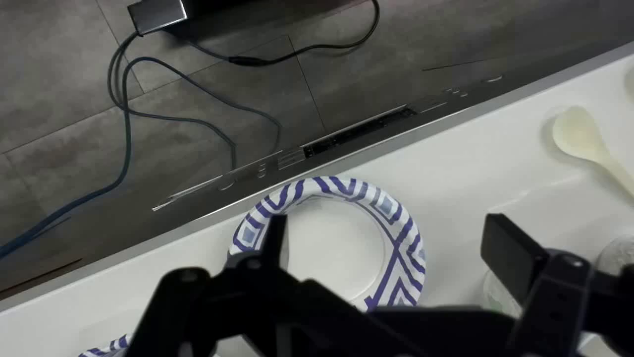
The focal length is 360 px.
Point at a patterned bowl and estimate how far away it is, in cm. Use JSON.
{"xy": [393, 288], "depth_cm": 30.1}
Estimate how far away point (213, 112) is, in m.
1.09
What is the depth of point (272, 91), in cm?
108.4
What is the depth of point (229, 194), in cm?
34.5
